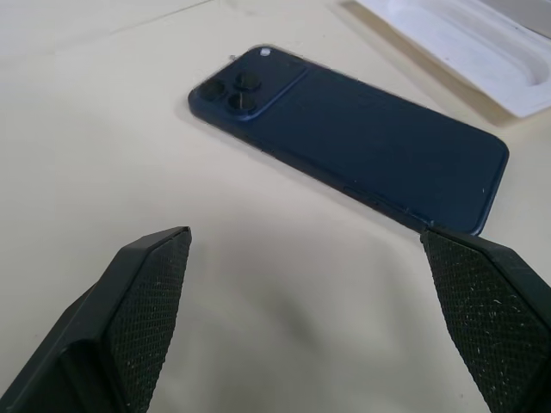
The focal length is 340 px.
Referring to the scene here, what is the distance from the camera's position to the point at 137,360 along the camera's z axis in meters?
0.07

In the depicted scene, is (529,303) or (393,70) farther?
(393,70)

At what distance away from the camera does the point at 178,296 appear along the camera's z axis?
0.09 m

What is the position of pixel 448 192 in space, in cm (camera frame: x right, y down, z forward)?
(7.3, -0.7, 14.5)

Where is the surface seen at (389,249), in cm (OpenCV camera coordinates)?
(4.6, 1.7, 13.8)

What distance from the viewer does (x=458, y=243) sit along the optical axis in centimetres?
8.4

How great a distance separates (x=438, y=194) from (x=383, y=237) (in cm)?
3.1

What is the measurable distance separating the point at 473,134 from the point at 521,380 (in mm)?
140

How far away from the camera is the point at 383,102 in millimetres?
180

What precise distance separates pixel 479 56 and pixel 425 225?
164 millimetres

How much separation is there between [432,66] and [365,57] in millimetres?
44

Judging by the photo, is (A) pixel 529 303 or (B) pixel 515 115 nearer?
(A) pixel 529 303

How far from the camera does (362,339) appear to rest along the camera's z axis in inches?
4.28

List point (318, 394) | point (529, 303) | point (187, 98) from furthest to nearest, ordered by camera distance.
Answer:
1. point (187, 98)
2. point (318, 394)
3. point (529, 303)

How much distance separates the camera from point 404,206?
139 millimetres

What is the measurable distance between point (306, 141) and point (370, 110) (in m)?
0.04

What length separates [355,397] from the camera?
3.87 inches

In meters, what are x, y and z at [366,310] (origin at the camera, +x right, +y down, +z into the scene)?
(0.031, 0.035, 0.116)

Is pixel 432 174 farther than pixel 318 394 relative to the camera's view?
Yes

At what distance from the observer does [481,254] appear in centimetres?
7.4

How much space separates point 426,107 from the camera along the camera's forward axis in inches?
7.12

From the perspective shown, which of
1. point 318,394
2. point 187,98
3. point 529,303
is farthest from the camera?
point 187,98

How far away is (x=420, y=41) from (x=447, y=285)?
0.671 feet
